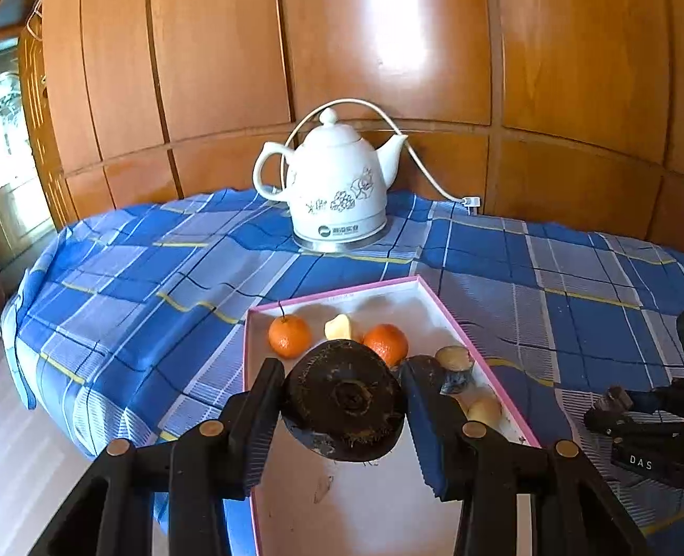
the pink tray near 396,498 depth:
17.9 cm
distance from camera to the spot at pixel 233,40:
51.9 cm
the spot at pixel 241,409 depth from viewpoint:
8.1 cm
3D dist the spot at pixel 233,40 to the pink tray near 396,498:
78.0 cm
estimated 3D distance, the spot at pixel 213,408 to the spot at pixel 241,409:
20.6 cm
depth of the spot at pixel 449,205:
58.0 cm
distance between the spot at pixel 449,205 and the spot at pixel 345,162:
25.9 cm
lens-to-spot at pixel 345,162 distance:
41.5 cm
